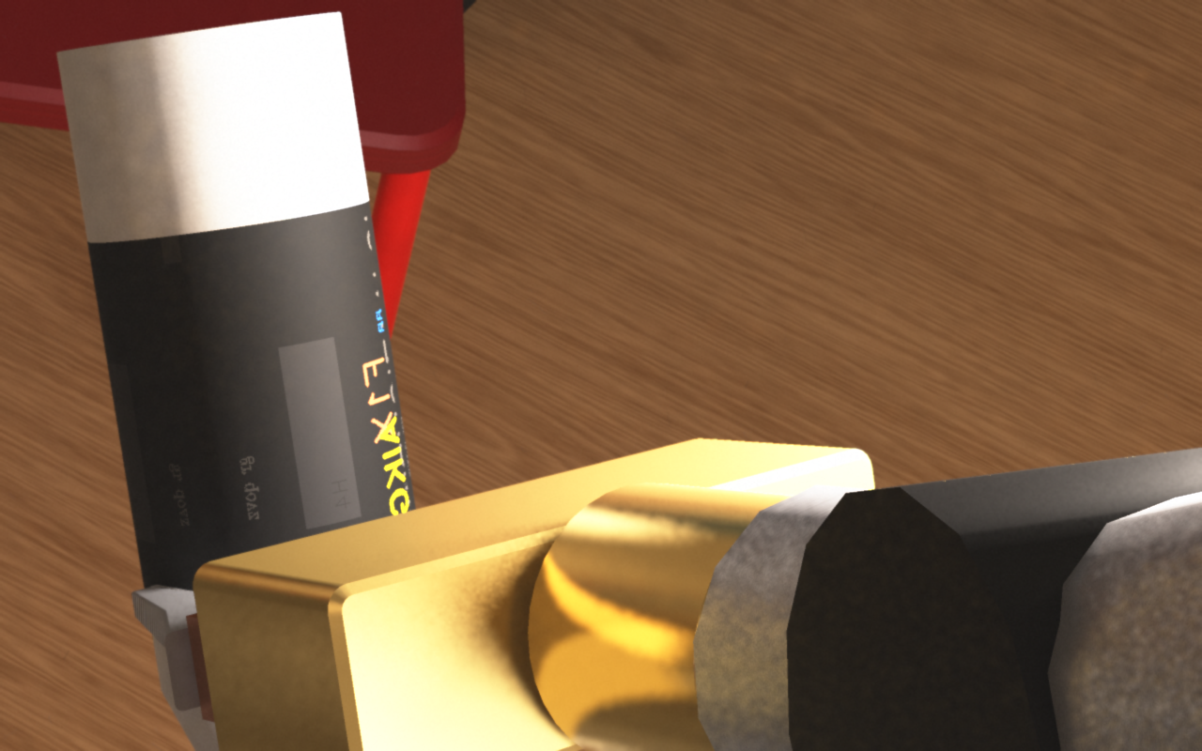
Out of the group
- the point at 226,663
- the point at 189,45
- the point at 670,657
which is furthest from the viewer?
the point at 189,45

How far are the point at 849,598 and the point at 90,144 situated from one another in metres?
0.24

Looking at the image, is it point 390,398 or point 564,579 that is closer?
point 564,579

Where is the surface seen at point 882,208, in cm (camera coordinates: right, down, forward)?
(23.9, -14.2, 240.3)

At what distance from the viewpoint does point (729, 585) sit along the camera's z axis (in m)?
0.44

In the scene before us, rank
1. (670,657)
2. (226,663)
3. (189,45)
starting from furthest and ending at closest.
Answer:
(189,45) > (226,663) > (670,657)

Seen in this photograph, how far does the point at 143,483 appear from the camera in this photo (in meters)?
0.59

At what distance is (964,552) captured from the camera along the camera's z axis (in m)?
0.37

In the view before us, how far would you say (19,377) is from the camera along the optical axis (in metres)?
2.05

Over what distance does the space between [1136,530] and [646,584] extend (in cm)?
12.1

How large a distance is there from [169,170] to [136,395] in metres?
0.05

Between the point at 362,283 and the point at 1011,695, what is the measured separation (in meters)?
0.26

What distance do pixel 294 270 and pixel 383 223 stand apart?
1096mm

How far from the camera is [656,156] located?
7.830ft

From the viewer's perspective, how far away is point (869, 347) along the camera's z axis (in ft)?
7.47

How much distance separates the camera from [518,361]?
2175mm

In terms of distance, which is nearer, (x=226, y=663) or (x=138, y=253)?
(x=226, y=663)

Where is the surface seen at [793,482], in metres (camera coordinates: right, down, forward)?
(0.036, 0.020, 0.524)

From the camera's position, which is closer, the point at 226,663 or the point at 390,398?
the point at 226,663

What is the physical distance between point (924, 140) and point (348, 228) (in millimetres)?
1934

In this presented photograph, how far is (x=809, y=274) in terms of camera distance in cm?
232.3

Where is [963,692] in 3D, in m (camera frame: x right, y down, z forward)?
(0.048, 0.042, 0.372)

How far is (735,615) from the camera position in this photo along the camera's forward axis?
43.9cm
